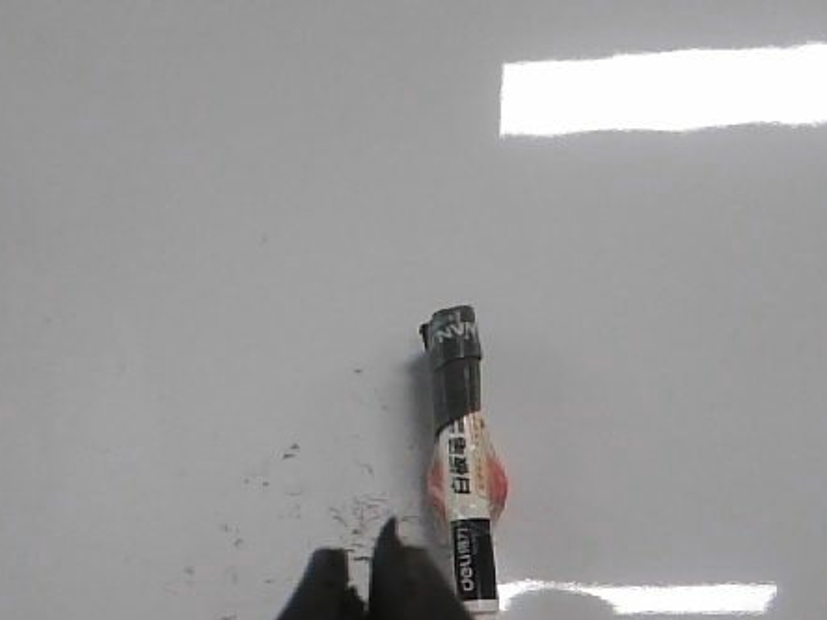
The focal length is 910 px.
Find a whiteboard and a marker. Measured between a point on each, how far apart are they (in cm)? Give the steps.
Whiteboard: at (60, 282), depth ≈ 37.5 cm
Marker: at (462, 466), depth ≈ 32.3 cm
Offset in the image plane ≈ 17.5 cm
Depth offset = 37.5 - 32.3 = 5.2 cm
Straight-line distance = √(offset in the image plane² + depth offset²) = √(17.5² + 5.2²) = 18.3 cm
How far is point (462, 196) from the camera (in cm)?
37.7
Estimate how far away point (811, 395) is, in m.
0.349
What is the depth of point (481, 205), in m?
0.376
